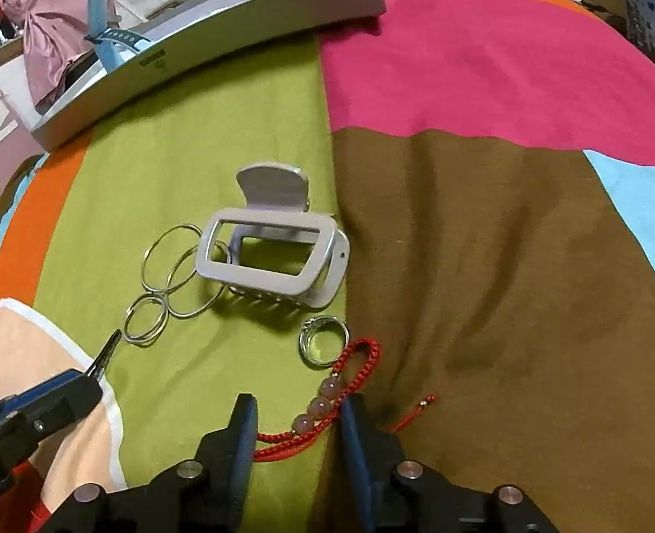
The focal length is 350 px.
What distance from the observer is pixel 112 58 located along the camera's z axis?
20.7 centimetres

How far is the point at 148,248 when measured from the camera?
182 millimetres

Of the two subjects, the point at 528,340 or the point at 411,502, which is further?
the point at 528,340

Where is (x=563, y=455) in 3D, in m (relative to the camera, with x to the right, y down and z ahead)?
(0.067, 0.048, 0.067)

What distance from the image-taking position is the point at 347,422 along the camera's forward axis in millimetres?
93

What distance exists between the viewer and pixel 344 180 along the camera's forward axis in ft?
0.524

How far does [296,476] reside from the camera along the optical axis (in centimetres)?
9.4

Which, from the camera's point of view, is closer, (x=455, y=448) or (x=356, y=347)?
(x=455, y=448)

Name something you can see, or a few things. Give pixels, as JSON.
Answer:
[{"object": "red bracelet", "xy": [337, 393]}]

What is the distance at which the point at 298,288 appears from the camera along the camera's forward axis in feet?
0.384

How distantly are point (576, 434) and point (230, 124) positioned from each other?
226mm

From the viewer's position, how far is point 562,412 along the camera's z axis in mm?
75

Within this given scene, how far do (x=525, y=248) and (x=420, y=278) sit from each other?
4.3 cm

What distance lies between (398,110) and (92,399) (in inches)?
8.08

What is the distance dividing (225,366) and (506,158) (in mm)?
156

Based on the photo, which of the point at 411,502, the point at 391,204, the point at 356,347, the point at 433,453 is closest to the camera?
the point at 411,502

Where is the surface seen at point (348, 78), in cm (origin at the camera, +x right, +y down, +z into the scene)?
(1.4, -10.9, 17.7)

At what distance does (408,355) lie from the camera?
0.357 ft
